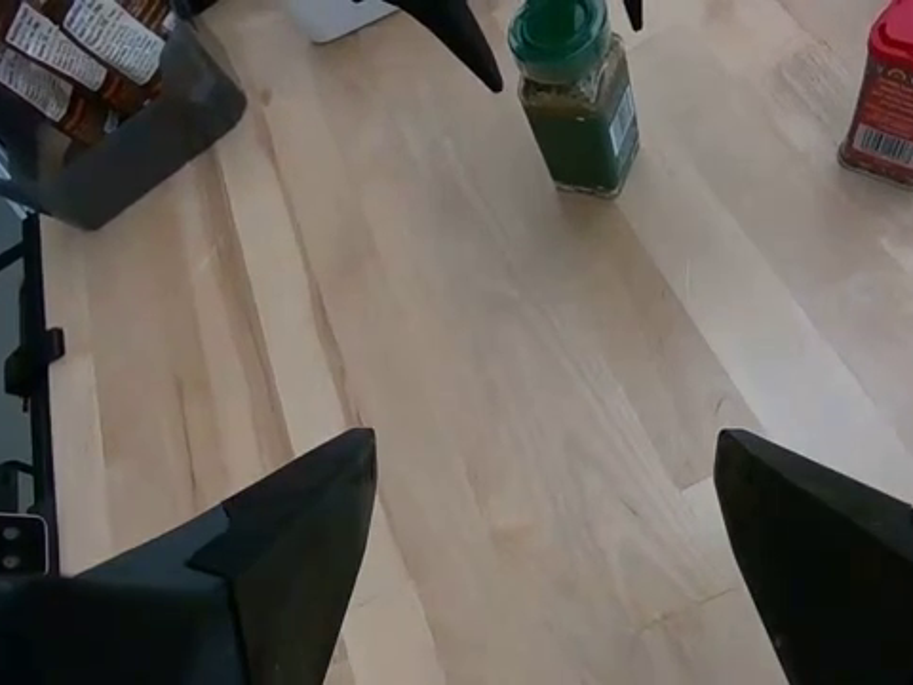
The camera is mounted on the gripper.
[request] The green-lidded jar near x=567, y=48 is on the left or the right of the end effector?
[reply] Right
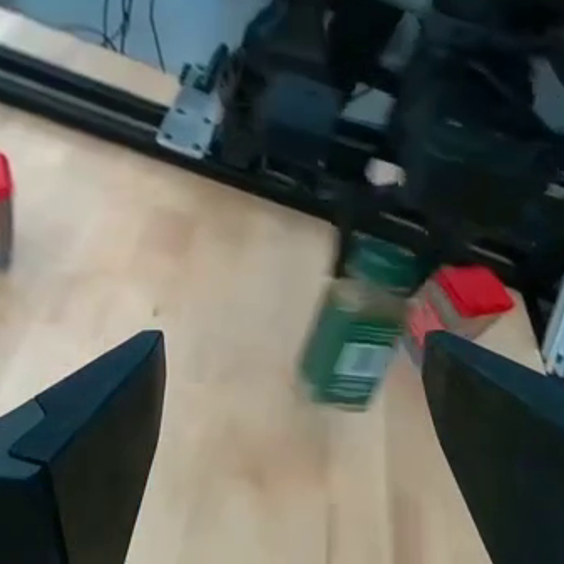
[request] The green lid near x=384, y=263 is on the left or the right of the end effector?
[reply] Right
